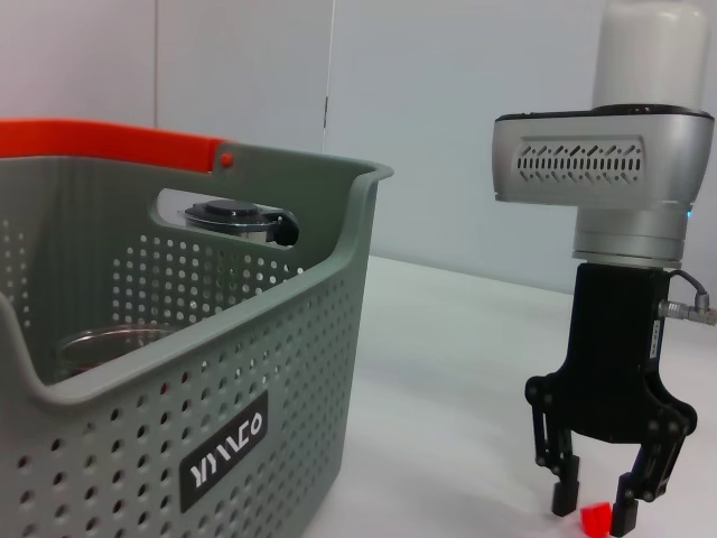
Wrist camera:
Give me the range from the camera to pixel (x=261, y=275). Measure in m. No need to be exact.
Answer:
0.45 m.
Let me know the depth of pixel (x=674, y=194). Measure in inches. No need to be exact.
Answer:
12 in.
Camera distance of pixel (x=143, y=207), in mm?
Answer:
467 mm.
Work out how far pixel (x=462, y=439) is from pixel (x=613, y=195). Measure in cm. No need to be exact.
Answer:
22 cm.
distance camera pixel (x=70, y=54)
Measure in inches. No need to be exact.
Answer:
20 in.
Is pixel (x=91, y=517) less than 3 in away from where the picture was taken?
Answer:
Nope.
